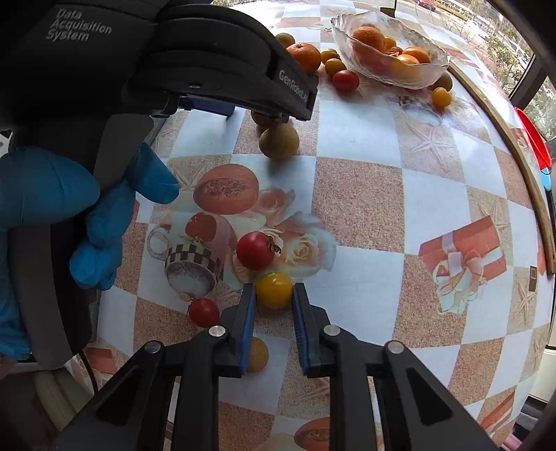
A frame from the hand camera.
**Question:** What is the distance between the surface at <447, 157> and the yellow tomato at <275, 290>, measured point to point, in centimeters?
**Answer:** 17.6

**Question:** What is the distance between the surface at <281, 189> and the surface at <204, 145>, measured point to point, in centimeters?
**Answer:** 8.4

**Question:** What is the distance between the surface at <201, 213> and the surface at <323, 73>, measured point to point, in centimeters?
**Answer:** 18.3

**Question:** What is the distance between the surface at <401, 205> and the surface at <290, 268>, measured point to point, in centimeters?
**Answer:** 8.9

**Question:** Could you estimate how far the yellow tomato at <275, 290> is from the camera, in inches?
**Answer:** 4.5

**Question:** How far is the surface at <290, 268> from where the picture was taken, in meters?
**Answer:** 0.134

